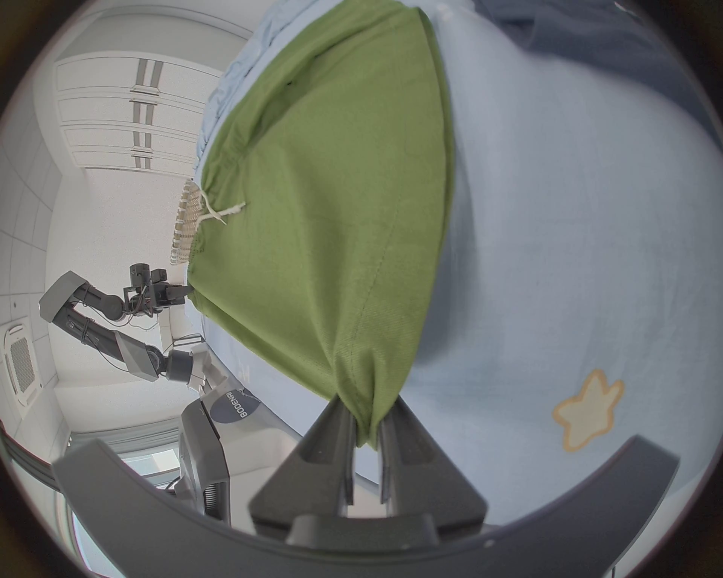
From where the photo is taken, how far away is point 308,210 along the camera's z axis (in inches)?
4.89

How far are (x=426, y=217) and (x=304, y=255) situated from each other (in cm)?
7.9

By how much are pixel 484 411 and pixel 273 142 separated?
0.903 feet

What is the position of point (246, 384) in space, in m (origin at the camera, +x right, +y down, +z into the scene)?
(-0.168, 0.138, 0.245)

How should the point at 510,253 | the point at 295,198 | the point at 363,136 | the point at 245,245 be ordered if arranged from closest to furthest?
1. the point at 510,253
2. the point at 363,136
3. the point at 295,198
4. the point at 245,245

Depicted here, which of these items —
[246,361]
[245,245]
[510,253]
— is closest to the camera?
[510,253]

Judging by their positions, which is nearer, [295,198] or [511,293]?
[511,293]

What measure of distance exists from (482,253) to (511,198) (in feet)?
0.086

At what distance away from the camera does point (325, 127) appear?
0.121 metres

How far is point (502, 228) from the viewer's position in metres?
0.065

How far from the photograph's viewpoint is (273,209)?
6.42 inches

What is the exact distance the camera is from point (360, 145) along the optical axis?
0.338ft

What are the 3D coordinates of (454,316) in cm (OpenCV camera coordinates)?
(4.1, 1.1, 7.9)

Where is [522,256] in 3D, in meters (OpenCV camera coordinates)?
(0.062, -0.013, 0.061)

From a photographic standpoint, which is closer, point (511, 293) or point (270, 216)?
point (511, 293)

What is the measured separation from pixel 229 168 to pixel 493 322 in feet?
1.220

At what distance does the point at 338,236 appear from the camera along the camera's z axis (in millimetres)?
113

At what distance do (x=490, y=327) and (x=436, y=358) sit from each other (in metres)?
0.028

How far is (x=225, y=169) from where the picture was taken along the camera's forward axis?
24.4cm

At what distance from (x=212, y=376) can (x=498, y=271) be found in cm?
49.8

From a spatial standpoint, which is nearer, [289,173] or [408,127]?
[408,127]

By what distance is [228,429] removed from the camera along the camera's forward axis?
0.571 ft

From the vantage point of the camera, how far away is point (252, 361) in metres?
0.221
